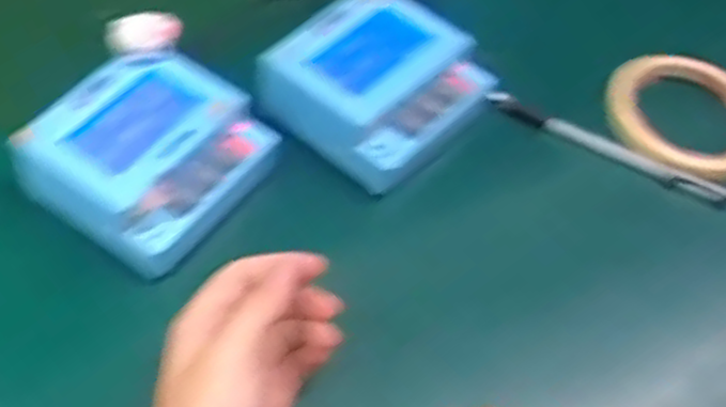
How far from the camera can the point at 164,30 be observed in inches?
17.68

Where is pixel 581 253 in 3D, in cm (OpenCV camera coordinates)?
(13.6, 3.2, 54.3)

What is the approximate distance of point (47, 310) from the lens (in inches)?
17.81

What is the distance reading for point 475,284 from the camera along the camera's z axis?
581mm

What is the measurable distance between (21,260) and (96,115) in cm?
9.4

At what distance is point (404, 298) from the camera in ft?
1.954

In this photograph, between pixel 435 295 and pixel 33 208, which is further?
pixel 435 295

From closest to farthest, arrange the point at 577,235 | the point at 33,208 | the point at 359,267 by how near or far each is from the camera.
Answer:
the point at 33,208 < the point at 577,235 < the point at 359,267

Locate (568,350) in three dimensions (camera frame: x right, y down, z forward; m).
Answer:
(0.137, 0.100, 0.577)

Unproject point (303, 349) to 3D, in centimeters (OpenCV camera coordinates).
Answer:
(-2.8, 6.8, 38.5)

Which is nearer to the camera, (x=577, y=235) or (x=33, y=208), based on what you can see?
(x=33, y=208)

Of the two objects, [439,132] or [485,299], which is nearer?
[439,132]

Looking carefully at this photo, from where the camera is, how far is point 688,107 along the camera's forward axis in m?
0.575

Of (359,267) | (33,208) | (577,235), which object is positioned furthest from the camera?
(359,267)

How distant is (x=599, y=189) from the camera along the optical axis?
52.7cm

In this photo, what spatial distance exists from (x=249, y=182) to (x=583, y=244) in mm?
222

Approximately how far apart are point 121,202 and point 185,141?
0.050m

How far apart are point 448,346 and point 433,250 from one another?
73mm

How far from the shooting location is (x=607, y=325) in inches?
22.05

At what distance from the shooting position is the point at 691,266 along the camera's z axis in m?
0.521

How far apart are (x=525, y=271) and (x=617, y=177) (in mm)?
86

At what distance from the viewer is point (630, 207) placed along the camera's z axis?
1.723 ft

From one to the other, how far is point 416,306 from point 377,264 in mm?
41
